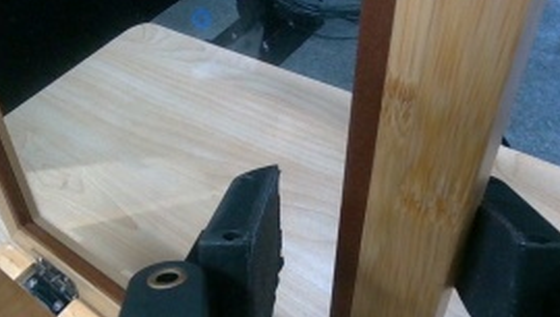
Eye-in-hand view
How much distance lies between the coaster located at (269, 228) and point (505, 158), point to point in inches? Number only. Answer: Not in view
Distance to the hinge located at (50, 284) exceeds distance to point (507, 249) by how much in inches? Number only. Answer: 6.2
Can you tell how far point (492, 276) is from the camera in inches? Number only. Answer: 3.1
